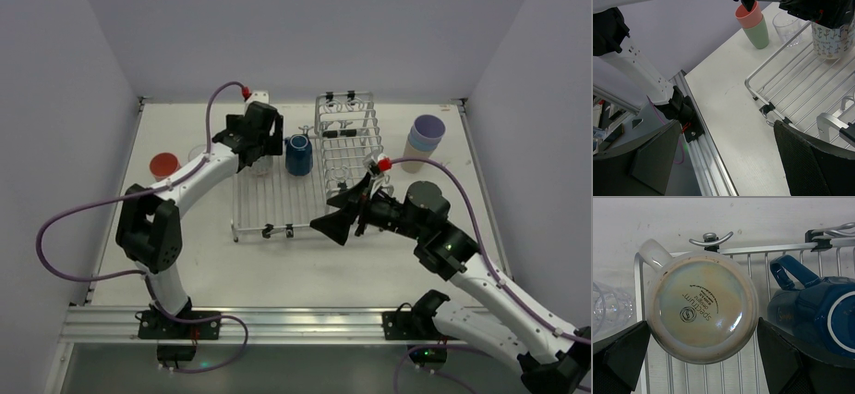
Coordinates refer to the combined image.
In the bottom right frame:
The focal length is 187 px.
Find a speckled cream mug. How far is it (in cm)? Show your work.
Pixel: (702, 315)
Opposite edges: (645, 305), (756, 293)
Apparent size = √((756 - 645)² + (305 - 293)²) = 112 px
Real size ≈ 8.0 cm
Depth = focal length · real size / apparent size = 187 · 8.0 / 112 = 13.4 cm
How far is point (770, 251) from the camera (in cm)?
22.8
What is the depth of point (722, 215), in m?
0.30
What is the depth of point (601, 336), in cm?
30.2
